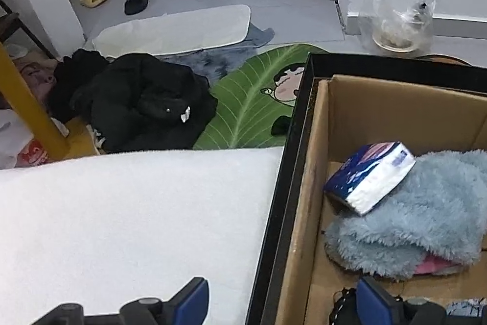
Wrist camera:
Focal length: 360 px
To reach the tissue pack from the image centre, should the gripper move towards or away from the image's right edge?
towards
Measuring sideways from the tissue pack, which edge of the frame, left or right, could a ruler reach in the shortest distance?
right
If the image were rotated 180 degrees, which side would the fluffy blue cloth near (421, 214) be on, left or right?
left
